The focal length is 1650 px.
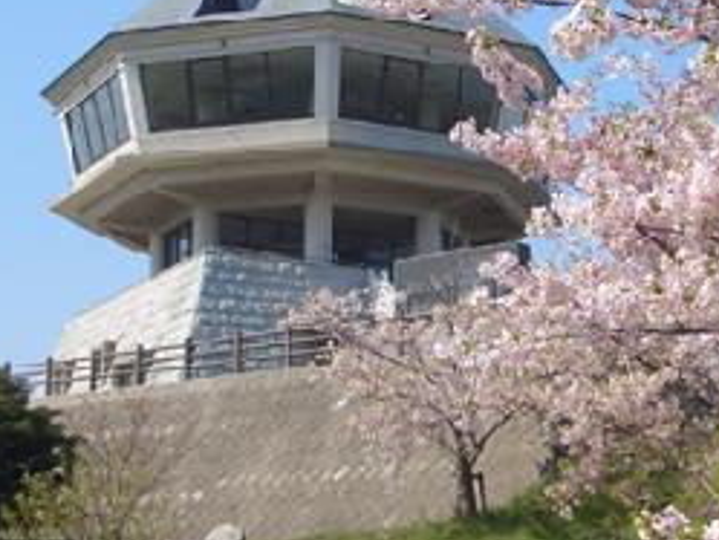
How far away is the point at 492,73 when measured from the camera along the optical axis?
10716 millimetres

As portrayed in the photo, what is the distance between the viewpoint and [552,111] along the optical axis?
9642 mm

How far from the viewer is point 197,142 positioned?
150ft

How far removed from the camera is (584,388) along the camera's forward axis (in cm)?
2150

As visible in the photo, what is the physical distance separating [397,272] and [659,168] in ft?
96.5

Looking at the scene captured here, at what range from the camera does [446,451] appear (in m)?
27.2

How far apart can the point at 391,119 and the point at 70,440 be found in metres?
17.7

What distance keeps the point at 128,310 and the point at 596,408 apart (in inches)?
1099

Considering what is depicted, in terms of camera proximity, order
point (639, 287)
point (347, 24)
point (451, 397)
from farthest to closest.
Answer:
1. point (347, 24)
2. point (451, 397)
3. point (639, 287)

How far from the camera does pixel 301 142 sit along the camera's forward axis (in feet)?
147

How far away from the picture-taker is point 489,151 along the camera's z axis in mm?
10855

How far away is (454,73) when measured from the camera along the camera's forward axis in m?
46.0

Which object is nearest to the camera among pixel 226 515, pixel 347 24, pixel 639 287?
pixel 639 287

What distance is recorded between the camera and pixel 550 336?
9018 millimetres

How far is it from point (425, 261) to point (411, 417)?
10.4 metres

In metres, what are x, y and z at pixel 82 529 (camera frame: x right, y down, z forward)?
(-4.34, 4.05, 26.47)

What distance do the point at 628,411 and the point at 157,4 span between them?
3086cm

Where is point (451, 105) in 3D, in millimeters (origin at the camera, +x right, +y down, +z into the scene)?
(2625, -4677, 46783)

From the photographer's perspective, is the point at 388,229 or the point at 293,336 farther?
the point at 388,229

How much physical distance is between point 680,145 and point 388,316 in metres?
21.6

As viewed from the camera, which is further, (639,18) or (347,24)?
(347,24)

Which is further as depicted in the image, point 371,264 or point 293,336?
point 371,264

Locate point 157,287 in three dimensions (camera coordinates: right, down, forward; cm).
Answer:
(-561, 46, 4632)
